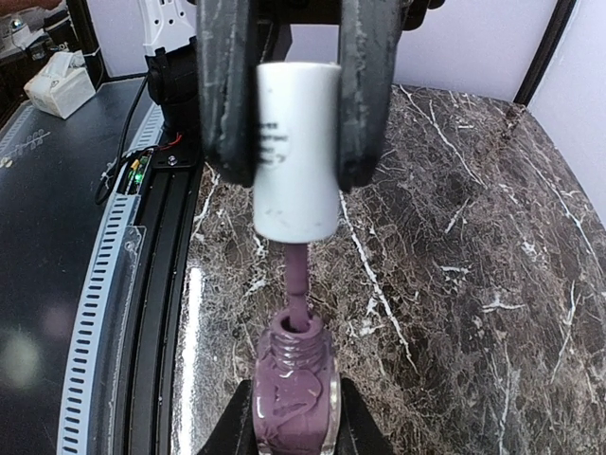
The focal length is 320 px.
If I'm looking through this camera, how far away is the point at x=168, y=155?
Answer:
437 mm
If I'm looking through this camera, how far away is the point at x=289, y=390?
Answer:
66 mm
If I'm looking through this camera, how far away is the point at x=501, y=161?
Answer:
482 mm
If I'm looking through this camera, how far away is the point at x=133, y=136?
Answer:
477 mm
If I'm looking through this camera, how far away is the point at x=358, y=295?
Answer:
339 mm
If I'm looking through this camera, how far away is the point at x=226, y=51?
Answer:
43 mm
